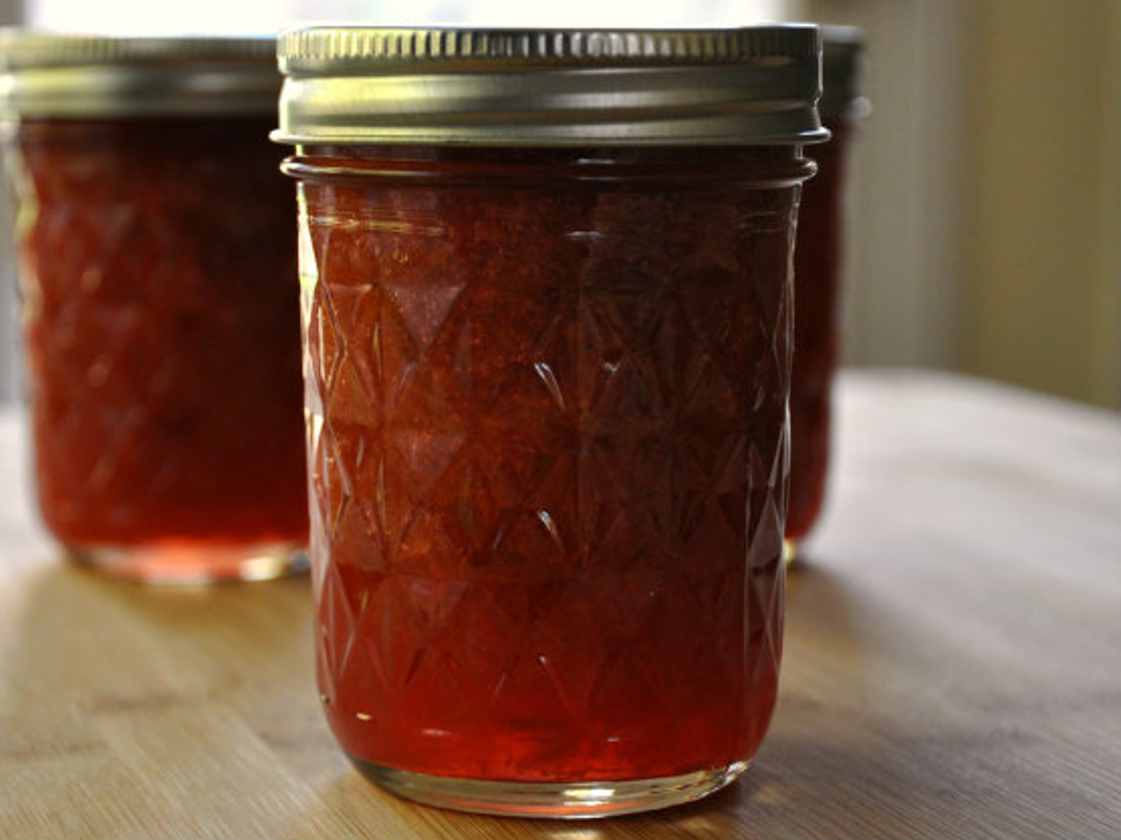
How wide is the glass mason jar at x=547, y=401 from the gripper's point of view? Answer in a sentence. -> A gripper closing on the glass mason jar at x=547, y=401 needs an opening of about 6.3 centimetres.
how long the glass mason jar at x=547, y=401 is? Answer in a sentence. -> Along its longest axis, the glass mason jar at x=547, y=401 measures 10.4 centimetres.
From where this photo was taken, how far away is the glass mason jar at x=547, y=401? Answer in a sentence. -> The glass mason jar at x=547, y=401 appears at a camera distance of 37.0 centimetres.
